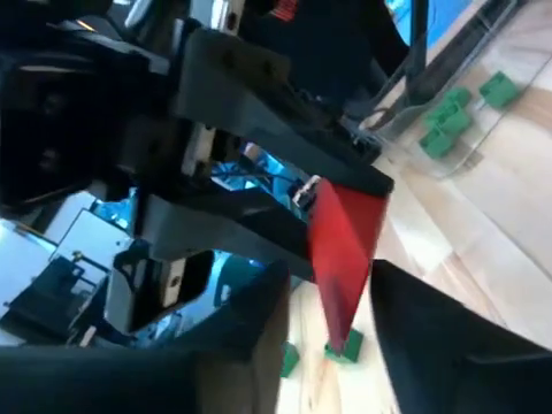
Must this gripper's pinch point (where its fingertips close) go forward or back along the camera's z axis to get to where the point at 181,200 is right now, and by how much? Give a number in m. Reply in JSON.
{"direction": "forward", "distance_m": 0.044}

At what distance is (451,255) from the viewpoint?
13.94 inches

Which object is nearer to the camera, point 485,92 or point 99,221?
point 485,92

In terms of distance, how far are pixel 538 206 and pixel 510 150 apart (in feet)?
0.30

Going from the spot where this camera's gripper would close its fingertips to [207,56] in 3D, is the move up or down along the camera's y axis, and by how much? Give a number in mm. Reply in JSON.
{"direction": "up", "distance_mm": 70}

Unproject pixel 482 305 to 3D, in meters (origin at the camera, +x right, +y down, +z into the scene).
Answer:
(0.170, 0.081, 0.295)

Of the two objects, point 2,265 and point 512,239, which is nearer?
point 512,239

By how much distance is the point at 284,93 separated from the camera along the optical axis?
0.508ft

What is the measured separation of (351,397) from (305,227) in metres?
0.27

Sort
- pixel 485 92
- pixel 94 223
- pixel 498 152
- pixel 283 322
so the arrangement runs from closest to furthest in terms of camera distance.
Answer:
pixel 283 322 < pixel 498 152 < pixel 485 92 < pixel 94 223

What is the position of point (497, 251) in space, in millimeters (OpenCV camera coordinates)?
(193, 39, 312)

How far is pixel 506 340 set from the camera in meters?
0.06

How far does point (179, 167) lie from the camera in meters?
0.17

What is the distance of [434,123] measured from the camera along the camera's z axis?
485 millimetres

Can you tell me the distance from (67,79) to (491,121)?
0.44 metres

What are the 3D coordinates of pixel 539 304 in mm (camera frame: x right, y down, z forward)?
(191, 70, 256)

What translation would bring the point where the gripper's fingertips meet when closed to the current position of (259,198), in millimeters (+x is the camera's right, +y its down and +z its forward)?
(-24, -24, 70)

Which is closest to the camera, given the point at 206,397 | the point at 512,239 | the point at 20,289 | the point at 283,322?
the point at 206,397

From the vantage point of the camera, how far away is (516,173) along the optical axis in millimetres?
344

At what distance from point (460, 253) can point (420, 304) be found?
312 millimetres

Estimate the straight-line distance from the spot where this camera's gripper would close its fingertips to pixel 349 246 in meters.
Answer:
0.01

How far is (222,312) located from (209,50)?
0.09m

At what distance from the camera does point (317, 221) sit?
5.25 inches

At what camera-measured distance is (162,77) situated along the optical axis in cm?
15.2

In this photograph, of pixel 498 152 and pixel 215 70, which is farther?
pixel 498 152

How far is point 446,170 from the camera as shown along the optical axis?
17.31 inches

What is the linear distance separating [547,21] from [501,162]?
0.738ft
